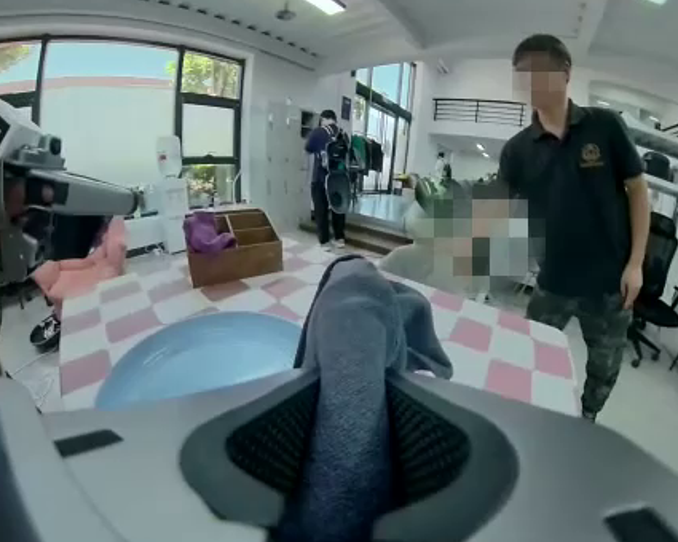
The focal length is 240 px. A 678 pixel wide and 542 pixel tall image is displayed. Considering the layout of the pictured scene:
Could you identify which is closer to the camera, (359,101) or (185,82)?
(185,82)

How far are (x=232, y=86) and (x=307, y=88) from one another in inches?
49.37

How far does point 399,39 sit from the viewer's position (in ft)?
7.591

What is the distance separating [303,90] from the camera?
3.367 meters

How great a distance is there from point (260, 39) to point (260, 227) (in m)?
3.705

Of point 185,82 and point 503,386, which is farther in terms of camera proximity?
point 185,82

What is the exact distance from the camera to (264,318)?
327 mm

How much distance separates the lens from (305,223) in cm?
379.3

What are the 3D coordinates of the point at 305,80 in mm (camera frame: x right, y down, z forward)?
(-608, -3147, 3311)

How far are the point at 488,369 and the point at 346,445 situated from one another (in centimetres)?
30.1

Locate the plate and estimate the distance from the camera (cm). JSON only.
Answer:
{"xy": [192, 353], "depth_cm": 28.3}

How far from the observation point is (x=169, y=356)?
26.6 centimetres

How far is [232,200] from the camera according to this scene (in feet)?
11.706

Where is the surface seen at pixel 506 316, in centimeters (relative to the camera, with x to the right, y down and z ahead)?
(31.8, 9.2, 39.8)

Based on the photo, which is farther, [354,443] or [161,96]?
[161,96]

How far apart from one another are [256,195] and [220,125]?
1.173 meters

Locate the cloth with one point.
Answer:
(356, 327)

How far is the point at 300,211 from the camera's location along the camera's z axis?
12.204ft

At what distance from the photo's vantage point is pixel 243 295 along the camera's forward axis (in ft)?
1.442
